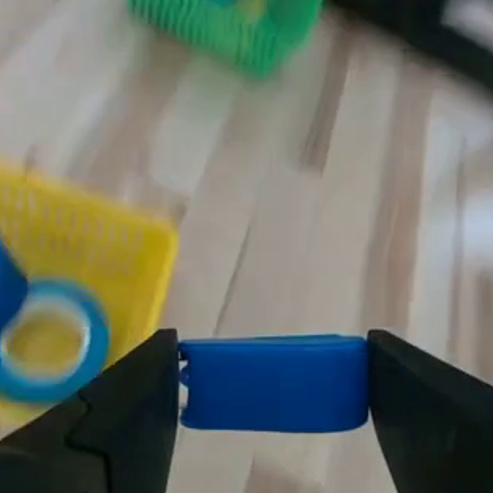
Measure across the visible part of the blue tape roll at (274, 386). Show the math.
True span ≈ 1.8 cm
Edge pixels: (274, 337), (274, 432)
Apparent span = 432 - 337 = 95 px
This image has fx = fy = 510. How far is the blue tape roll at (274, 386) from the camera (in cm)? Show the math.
Distance = focal length × true span / apparent span = 510 × 1.8 / 95 = 9.7 cm
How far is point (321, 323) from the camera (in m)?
0.342
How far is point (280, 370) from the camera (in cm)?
9.9
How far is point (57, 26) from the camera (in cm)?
37.6
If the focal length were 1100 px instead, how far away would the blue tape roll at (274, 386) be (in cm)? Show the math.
Distance = focal length × true span / apparent span = 1100 × 1.8 / 95 = 20.8 cm
